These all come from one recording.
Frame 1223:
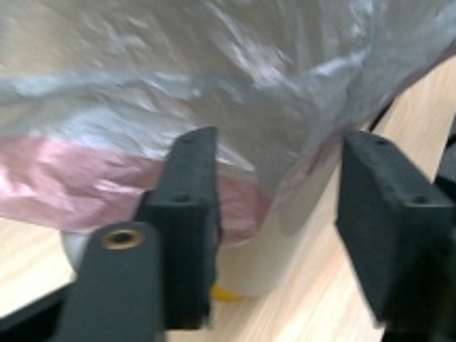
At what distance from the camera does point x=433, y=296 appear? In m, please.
0.078 metres
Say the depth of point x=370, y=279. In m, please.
0.090 metres
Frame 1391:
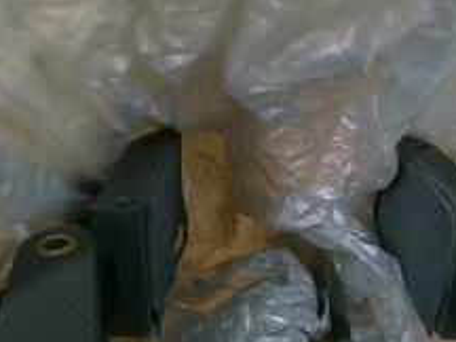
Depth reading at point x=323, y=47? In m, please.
0.074 metres
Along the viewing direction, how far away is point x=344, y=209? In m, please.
0.093 metres
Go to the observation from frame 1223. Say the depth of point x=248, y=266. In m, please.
0.259 metres
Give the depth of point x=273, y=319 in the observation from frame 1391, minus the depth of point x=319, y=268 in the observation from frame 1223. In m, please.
-0.261 metres
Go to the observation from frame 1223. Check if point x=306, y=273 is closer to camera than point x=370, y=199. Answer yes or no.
No
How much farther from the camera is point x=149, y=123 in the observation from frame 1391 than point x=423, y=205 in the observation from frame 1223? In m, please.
0.024 metres
